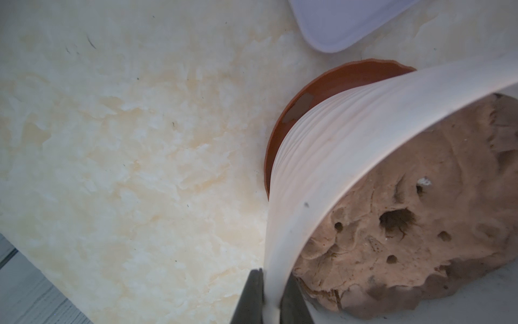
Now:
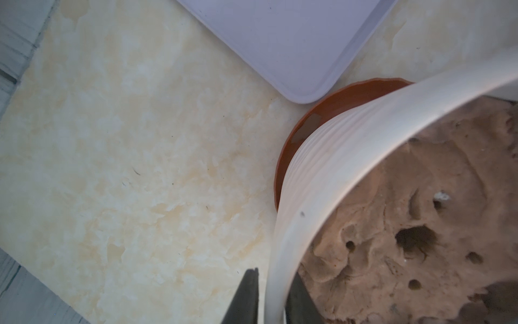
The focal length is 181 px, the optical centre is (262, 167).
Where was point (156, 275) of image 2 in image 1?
[87, 179]
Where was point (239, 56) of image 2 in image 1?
out of view
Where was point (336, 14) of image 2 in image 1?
out of view
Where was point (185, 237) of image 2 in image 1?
[136, 148]
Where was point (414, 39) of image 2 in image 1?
[436, 37]
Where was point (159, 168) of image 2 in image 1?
[124, 51]
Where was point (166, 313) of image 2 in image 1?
[89, 225]
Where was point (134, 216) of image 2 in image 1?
[74, 100]
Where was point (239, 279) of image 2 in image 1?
[186, 212]
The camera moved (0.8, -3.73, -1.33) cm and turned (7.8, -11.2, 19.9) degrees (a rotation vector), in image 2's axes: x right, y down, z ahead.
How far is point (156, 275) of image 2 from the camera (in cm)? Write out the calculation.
Match in image 1: (87, 179)
Lens distortion: small, but non-square pixels can throw off triangulation
Depth: about 27.6 cm
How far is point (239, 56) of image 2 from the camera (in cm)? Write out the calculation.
Match in image 1: out of view, so can't triangulate
Depth: about 19.8 cm
